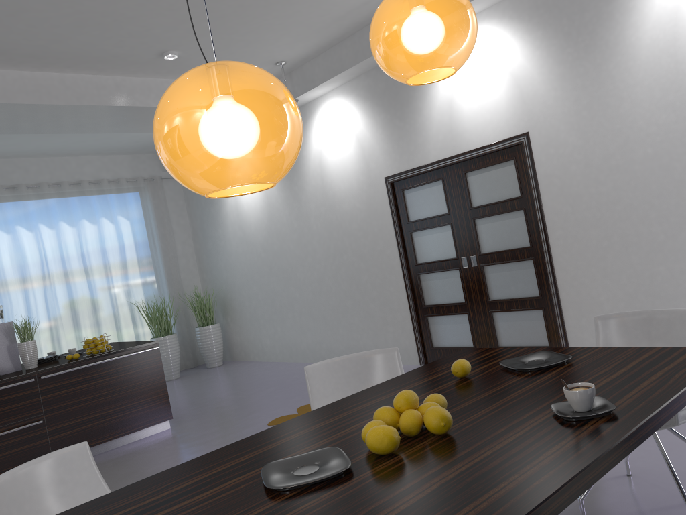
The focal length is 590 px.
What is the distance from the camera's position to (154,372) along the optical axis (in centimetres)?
562

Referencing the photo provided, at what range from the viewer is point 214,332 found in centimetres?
907

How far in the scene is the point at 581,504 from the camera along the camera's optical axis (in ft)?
8.53

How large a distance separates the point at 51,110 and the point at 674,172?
5.40 meters

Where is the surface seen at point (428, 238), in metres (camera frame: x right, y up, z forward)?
(0.88, 0.20, 6.12)

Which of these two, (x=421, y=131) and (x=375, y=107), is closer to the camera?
(x=421, y=131)

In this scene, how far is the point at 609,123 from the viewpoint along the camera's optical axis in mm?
4558

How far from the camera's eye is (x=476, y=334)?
582 cm

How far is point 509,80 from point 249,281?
4930mm

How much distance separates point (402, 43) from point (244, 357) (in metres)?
7.82

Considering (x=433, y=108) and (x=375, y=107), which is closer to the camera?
(x=433, y=108)

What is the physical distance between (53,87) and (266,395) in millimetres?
3687

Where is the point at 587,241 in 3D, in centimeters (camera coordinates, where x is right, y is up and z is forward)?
(199, 13, 482)

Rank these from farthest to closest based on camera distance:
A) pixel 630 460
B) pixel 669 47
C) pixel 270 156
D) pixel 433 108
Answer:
pixel 433 108
pixel 669 47
pixel 630 460
pixel 270 156

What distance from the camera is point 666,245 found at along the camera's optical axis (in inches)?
173

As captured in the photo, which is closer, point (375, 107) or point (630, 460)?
point (630, 460)

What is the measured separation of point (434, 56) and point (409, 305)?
4683 millimetres

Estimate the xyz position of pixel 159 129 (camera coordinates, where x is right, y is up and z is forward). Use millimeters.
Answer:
(-412, 288, 1335)

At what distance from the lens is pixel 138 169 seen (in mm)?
9401

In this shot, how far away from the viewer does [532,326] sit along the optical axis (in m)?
5.36

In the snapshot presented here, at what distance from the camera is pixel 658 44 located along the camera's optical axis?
13.9 ft

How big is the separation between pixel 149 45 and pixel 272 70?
163 centimetres

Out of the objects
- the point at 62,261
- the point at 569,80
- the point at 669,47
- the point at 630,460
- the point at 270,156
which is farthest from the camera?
the point at 62,261
